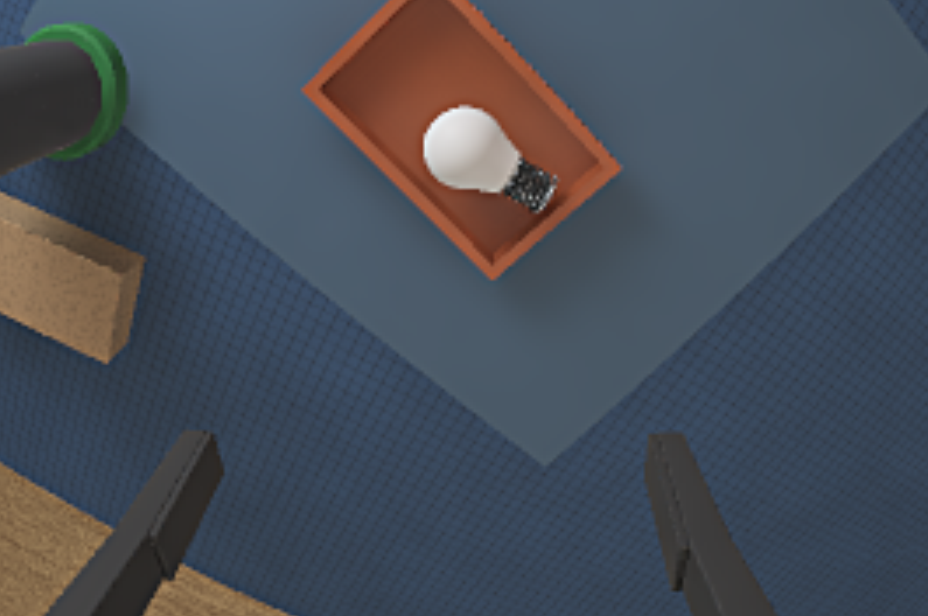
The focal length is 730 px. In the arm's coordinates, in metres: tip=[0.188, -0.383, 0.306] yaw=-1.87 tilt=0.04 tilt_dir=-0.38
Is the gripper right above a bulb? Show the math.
Bulb: at (485, 159)
Going straight down, the gripper lands at: (481, 150)
Offset right in the picture ~ 0.001 m
Offset up in the picture ~ -0.005 m
Picture right, in the arm's axes = (cos(yaw), sin(yaw)) = (cos(-1.87), sin(-1.87)) = (-0.295, -0.956)
Picture up, in the arm's axes = (-sin(yaw), cos(yaw)) = (0.956, -0.295)
Move = offset right * picture right + offset up * picture up = 0.001 * (-0.295, -0.956) + (-0.005) * (0.956, -0.295) = (-0.005, 0.001) m
Target = tip + move = (0.188, -0.383) + (-0.005, 0.001) = (0.183, -0.382) m
Length of the move = sqrt((-0.005)**2 + 0.001**2) = 0.005 m
Lined up (within 0.02 m)? 0.005 < 0.02, so yes
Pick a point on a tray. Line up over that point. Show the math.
Tray: at (456, 71)
Going straight down, the gripper lands at: (481, 150)
Offset right in the picture ~ -0.016 m
Offset up in the picture ~ 0.040 m
Picture right, in the arm's axes = (cos(yaw), sin(yaw)) = (cos(-1.87), sin(-1.87)) = (-0.295, -0.956)
Picture up, in the arm's axes = (-sin(yaw), cos(yaw)) = (0.956, -0.295)
Move = offset right * picture right + offset up * picture up = -0.016 * (-0.295, -0.956) + 0.040 * (0.956, -0.295) = (0.043, 0.003) m
Target = tip + move = (0.188, -0.383) + (0.043, 0.003) = (0.231, -0.380) m
Length of the move = sqrt(0.043**2 + 0.003**2) = 0.043 m
Lined up to begin with (within 0.02 m)? 0.043 >= 0.02, so no
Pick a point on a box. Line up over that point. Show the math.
Box: at (47, 274)
Going straight down, the gripper lands at: (481, 150)
Offset right in the picture ~ -0.299 m
Offset up in the picture ~ -0.070 m
Picture right, in the arm's axes = (cos(yaw), sin(yaw)) = (cos(-1.87), sin(-1.87)) = (-0.295, -0.956)
Picture up, in the arm's axes = (-sin(yaw), cos(yaw)) = (0.956, -0.295)
Move = offset right * picture right + offset up * picture up = -0.299 * (-0.295, -0.956) + (-0.070) * (0.956, -0.295) = (0.021, 0.306) m
Target = tip + move = (0.188, -0.383) + (0.021, 0.306) = (0.209, -0.077) m
Length of the move = sqrt(0.021**2 + 0.306**2) = 0.307 m
Lined up to begin with (within 0.02 m)? 0.307 >= 0.02, so no
